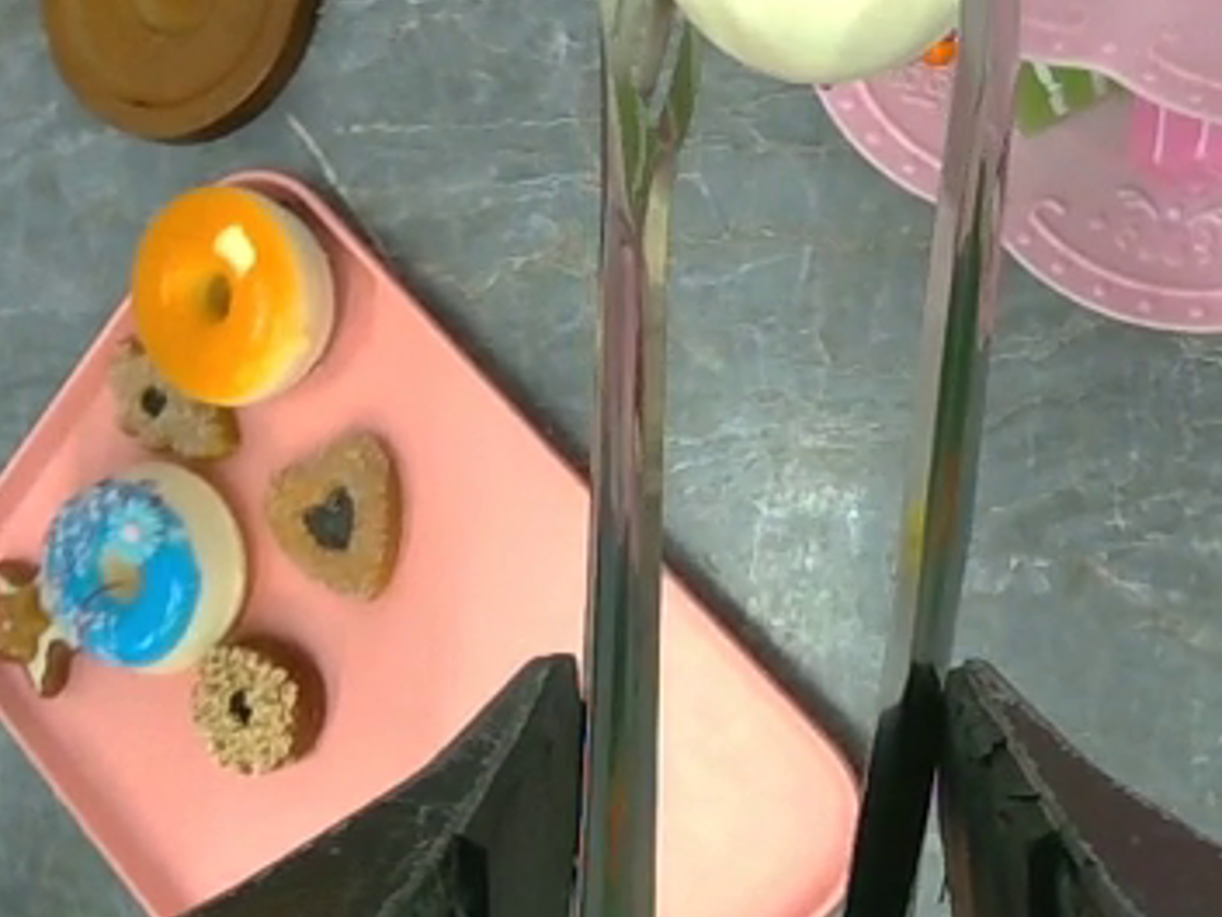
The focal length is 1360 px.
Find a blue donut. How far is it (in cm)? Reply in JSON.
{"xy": [126, 581], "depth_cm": 44.1}
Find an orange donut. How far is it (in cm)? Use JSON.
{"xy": [234, 293], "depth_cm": 41.8}
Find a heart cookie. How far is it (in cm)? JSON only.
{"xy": [335, 501], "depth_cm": 43.4}
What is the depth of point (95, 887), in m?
0.489
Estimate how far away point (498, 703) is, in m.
0.133
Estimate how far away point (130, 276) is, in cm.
47.5
